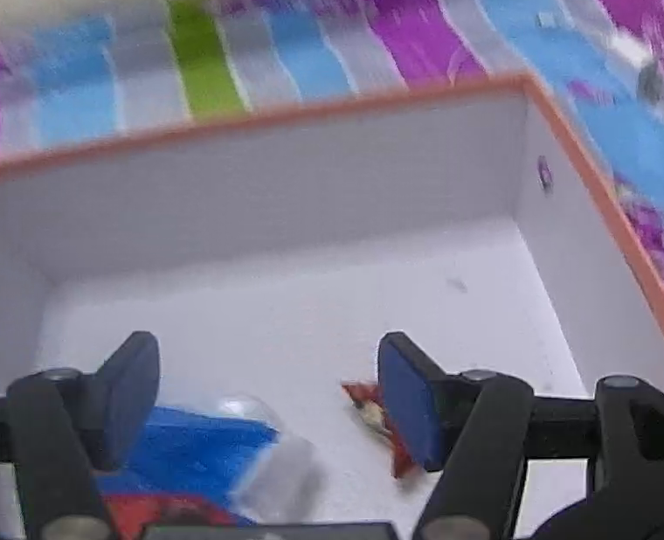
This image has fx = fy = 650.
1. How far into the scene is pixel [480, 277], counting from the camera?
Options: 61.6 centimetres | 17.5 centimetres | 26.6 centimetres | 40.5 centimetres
40.5 centimetres
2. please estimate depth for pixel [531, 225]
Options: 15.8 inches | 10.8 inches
15.8 inches
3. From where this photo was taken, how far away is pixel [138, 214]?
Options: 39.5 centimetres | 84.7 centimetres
39.5 centimetres
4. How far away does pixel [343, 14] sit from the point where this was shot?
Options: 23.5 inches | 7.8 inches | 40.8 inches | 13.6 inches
23.5 inches
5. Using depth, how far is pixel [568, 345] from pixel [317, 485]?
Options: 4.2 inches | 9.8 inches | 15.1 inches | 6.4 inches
6.4 inches
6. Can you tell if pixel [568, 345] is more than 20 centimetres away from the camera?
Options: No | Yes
Yes
